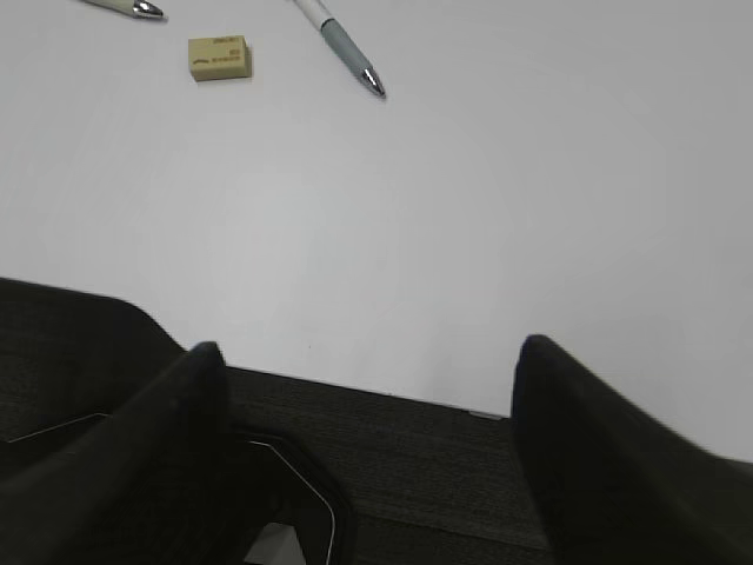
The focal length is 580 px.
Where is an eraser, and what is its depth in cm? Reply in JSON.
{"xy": [215, 58], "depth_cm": 32.8}
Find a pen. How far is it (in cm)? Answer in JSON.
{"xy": [338, 40], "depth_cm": 33.3}
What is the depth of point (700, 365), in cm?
29.5
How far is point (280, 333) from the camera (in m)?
0.301
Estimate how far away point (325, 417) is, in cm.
95.8
